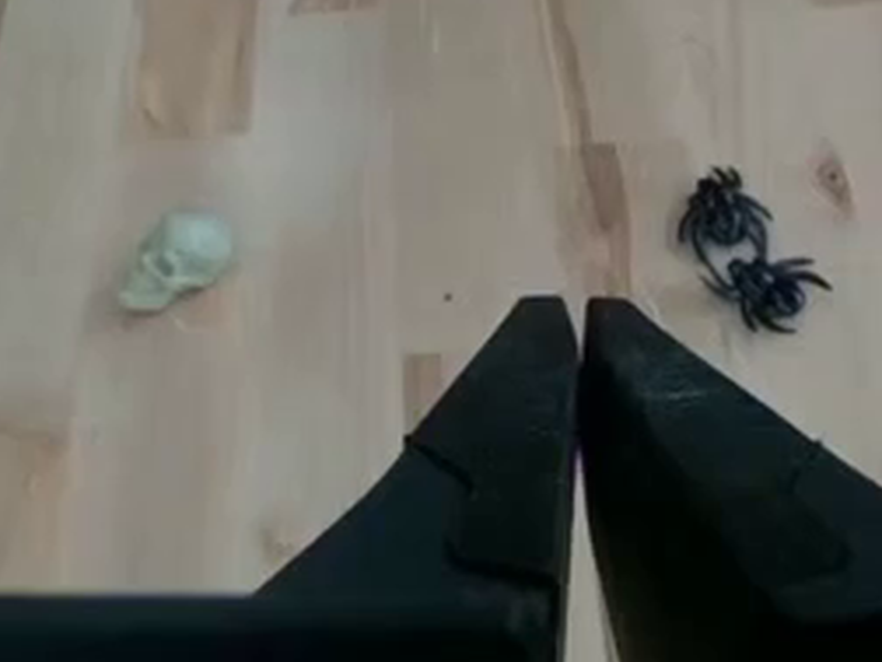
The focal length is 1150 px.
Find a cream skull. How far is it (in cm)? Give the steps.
Position in the image: (183, 260)
Edges: (127, 309), (219, 218)
Size in pixels = √((219 − 127)² + (309 − 218)²) = 129 px
True size ≈ 3.5 cm
Distance = focal length × true size ÷ size in pixels = 1150 × 3.5 ÷ 129 = 31.2 cm
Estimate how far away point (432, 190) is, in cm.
33.4
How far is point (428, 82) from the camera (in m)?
0.358
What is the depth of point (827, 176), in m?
0.330
